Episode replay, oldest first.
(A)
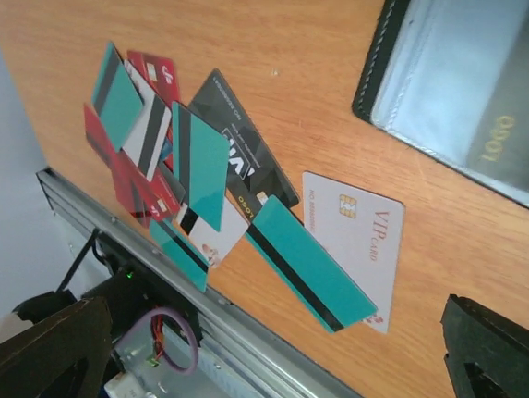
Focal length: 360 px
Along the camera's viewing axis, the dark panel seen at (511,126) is 0.101 m out.
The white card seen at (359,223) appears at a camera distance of 0.172 m.
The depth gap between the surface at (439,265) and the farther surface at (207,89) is 0.052 m.
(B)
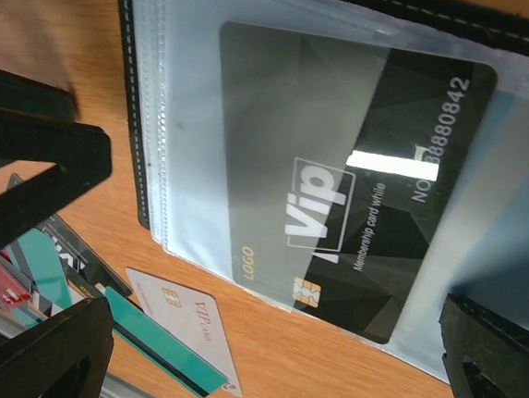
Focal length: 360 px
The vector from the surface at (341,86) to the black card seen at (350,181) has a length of 0.022 m.
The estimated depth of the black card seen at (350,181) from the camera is 0.083 m.
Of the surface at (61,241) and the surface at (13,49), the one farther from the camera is the surface at (61,241).
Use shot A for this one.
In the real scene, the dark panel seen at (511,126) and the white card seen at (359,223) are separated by 0.082 m, point to point.
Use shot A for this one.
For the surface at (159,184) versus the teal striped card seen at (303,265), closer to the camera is the teal striped card seen at (303,265).
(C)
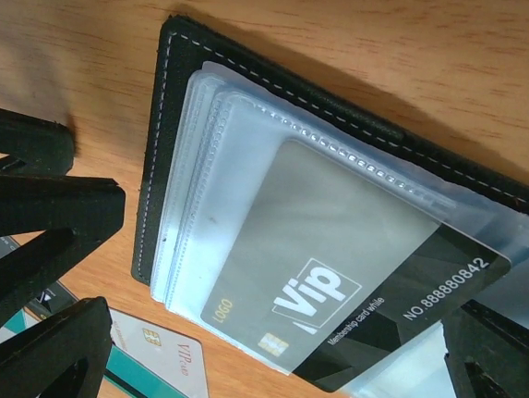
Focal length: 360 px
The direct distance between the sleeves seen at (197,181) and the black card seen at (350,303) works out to 0.051 m.
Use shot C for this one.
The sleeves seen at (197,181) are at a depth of 0.093 m.
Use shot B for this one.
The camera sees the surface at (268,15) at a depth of 0.071 m.
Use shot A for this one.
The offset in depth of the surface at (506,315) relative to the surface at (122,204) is -0.247 m.
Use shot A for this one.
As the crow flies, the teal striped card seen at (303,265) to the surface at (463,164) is 0.120 m.
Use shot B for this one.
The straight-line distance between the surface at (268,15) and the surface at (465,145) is 0.046 m.
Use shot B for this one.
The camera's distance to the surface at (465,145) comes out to 0.068 m.
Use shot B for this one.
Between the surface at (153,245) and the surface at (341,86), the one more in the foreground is the surface at (341,86).
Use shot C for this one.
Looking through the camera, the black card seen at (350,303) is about 0.095 m away.
